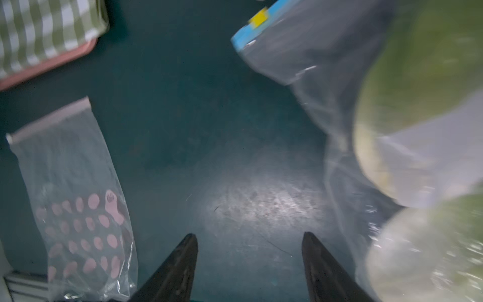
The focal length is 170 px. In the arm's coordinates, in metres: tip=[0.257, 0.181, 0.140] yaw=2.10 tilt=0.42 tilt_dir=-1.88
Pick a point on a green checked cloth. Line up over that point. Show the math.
Green checked cloth: pixel (74, 17)
Going straight down, the gripper lands at: (276, 173)
Offset right in the image ≈ -0.304 m
Offset up in the image ≈ 0.202 m
Image right, in the arm's axes = (cos(yaw), sin(yaw)) = (cos(2.10), sin(2.10)) = (-0.505, 0.863)
Image up, in the arm's axes = (-sin(yaw), cos(yaw)) = (-0.863, -0.505)
Move = offset right * image right + offset up * image up = -0.304 * (-0.505, 0.863) + 0.202 * (-0.863, -0.505) = (-0.021, -0.364) m
Goal = tip + move = (0.257, 0.181) + (-0.021, -0.364) = (0.236, -0.183) m
Distance to move = sqrt((-0.021)^2 + (-0.364)^2) = 0.365 m
Lined up before moving (within 0.02 m)? 0.365 >= 0.02, so no
